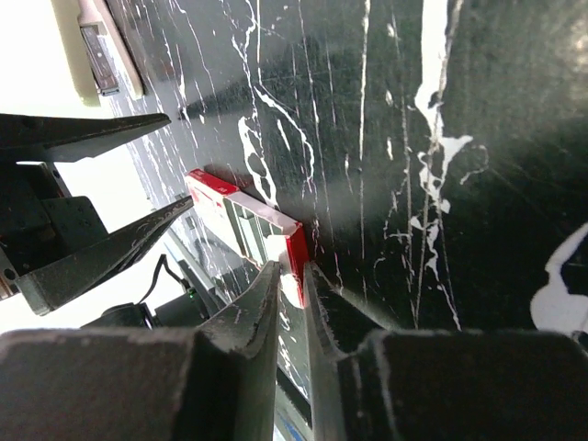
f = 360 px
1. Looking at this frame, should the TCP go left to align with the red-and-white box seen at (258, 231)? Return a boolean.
true
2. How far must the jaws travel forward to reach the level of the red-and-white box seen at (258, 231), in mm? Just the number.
26
